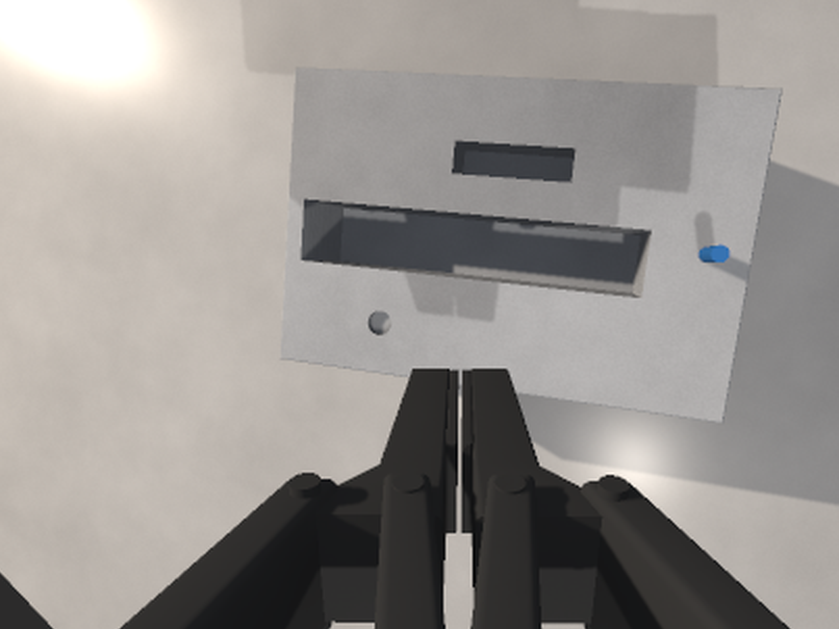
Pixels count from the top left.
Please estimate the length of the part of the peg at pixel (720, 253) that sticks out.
17 mm
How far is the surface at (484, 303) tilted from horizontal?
0°
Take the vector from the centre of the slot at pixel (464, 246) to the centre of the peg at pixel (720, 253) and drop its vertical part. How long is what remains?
73 mm
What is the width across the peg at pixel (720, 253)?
5 mm
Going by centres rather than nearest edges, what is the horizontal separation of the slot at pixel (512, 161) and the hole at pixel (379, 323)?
67 mm
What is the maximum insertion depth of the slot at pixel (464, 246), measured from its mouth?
33 mm
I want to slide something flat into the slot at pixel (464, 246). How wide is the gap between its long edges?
20 mm
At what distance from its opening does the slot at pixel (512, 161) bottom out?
16 mm
